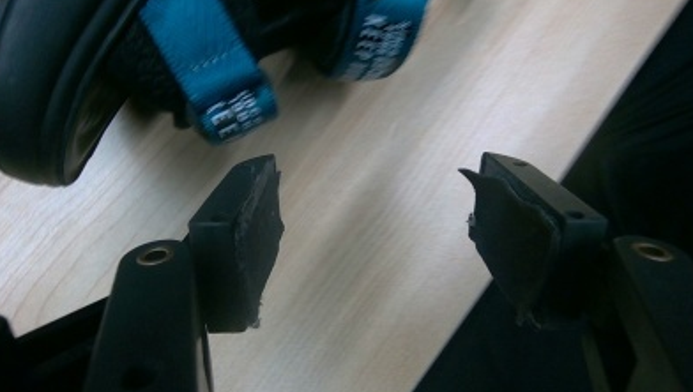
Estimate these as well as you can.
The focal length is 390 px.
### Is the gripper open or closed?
Open

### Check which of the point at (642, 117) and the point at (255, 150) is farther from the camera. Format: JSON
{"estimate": "point at (642, 117)"}

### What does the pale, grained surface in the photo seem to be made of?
Wood or wood laminate

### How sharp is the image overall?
The image is somewhat soft and grainy, with the lettering hard to read.

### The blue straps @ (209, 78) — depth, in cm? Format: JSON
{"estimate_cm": 9.5}

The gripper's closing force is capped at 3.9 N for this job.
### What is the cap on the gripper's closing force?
The closing force is capped at 3.9 N.

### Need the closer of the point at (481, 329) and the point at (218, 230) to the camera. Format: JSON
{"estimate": "point at (218, 230)"}

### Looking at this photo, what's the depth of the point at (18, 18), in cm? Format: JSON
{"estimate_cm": 8.0}

